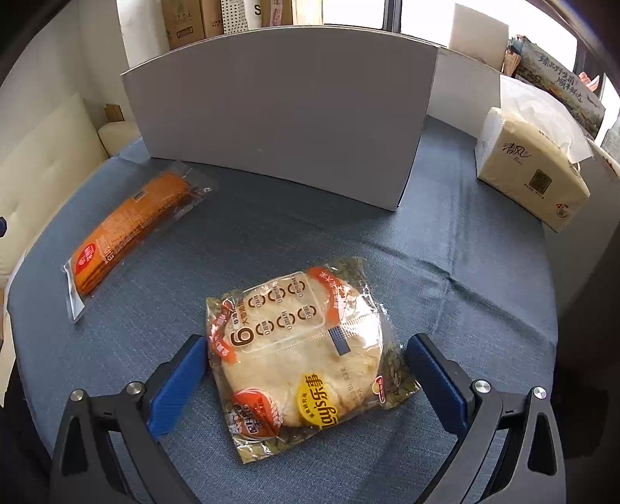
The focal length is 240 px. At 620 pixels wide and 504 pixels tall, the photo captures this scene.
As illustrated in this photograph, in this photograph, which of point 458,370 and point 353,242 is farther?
point 353,242

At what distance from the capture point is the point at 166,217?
0.520 ft

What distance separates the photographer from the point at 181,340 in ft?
0.376

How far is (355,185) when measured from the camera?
0.516 ft

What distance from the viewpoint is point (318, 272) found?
116 millimetres

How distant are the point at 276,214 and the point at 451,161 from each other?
0.203m

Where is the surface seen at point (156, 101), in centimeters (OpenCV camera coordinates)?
(-13.8, -15.4, 14.7)

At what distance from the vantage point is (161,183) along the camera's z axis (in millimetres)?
166

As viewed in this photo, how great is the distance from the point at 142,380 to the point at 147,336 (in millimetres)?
27

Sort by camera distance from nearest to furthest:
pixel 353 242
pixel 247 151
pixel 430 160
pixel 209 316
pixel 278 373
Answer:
pixel 278 373 → pixel 209 316 → pixel 353 242 → pixel 247 151 → pixel 430 160

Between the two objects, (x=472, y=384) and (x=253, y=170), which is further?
(x=253, y=170)

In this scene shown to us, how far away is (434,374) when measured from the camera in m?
0.077

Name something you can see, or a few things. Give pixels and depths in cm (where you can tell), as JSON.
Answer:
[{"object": "orange cake packet", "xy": [128, 229], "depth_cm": 14.1}, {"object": "tissue pack", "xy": [531, 171]}, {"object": "round cracker bag", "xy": [295, 318], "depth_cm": 10.3}, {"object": "white box", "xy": [279, 116], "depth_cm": 13.2}]

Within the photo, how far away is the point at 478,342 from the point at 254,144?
20.3cm

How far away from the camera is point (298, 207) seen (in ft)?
0.537

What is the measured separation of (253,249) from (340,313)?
0.071 m

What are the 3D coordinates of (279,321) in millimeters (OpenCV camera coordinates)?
(-11, 23, 103)

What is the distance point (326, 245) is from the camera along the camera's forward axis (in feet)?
0.480
